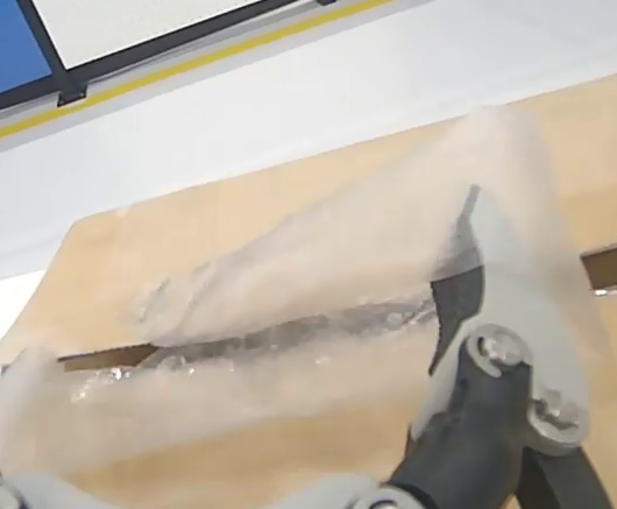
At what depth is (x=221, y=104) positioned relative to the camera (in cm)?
191.9

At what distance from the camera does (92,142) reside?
1.92 metres

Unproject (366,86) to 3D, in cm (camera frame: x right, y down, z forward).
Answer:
(19.0, -53.5, 180.4)

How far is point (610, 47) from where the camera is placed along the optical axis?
169.8cm

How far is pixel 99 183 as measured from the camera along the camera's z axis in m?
1.71

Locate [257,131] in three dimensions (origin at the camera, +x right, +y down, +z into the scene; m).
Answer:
(-0.149, -0.386, 1.742)

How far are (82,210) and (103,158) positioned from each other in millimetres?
275

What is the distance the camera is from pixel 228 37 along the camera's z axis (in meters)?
2.33

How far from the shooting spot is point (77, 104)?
2.18 m

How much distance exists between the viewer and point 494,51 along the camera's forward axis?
1.80 m

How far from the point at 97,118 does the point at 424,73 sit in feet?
3.96

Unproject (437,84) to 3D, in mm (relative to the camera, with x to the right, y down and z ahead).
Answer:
(388, -512, 1734)

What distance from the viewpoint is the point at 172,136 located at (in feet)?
5.99

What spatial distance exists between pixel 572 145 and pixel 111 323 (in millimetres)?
186

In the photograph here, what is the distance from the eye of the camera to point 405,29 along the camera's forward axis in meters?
2.04

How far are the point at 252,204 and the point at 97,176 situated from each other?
1.64 meters
